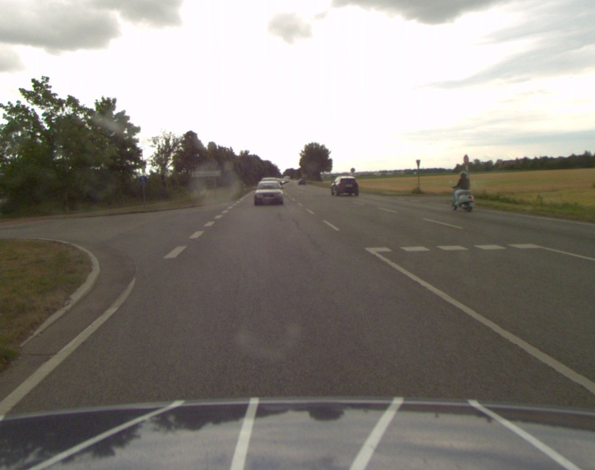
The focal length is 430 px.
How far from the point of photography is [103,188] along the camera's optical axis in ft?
117

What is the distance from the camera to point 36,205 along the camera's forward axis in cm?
3001

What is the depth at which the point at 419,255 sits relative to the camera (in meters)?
9.25

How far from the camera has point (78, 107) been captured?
29681mm

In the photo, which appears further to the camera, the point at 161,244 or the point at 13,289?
the point at 161,244

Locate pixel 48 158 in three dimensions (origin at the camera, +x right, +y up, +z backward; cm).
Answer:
(-1802, 547, -2848)

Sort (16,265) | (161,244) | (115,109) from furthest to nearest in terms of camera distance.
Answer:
(115,109) → (161,244) → (16,265)

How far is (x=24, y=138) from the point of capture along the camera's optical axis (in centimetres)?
2886

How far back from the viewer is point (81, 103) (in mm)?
28873

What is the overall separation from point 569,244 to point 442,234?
287cm

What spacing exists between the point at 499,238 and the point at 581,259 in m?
3.00

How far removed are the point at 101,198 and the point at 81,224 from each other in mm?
17782

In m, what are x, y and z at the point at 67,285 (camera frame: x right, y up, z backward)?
(-3.62, -0.79, -6.43)

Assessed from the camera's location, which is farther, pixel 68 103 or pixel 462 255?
pixel 68 103

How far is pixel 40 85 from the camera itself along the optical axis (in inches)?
1085

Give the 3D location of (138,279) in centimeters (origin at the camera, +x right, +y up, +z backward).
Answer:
(-287, -78, -745)

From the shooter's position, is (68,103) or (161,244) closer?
(161,244)

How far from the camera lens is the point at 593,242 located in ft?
35.6

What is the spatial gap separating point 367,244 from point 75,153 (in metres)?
24.9

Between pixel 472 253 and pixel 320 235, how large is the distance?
13.7 feet

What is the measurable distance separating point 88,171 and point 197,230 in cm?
2841

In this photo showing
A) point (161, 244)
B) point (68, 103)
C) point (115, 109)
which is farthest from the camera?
point (115, 109)

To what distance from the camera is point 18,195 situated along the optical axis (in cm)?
2970
